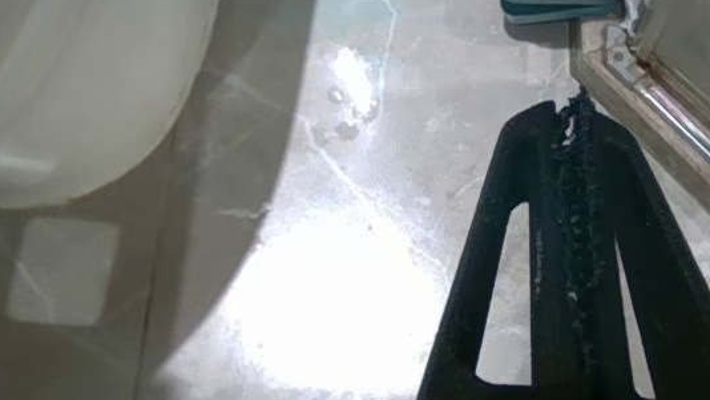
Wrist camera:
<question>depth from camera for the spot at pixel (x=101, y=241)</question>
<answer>Approximately 0.706 m</answer>
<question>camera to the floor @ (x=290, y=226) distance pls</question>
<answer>Approximately 0.687 m</answer>
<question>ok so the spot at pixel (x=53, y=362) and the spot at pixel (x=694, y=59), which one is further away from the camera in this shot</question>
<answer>The spot at pixel (x=53, y=362)</answer>
